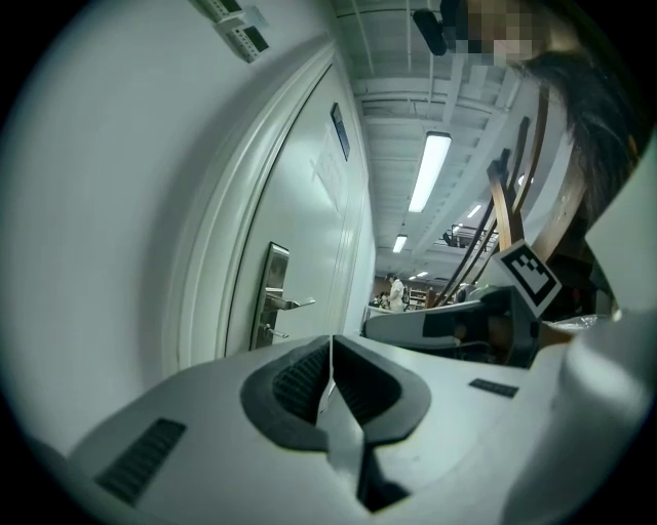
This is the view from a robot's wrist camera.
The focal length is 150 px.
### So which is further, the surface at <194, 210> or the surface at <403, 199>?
the surface at <403, 199>

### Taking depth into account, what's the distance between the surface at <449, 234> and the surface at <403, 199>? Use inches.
118.8in

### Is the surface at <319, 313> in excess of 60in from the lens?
nope

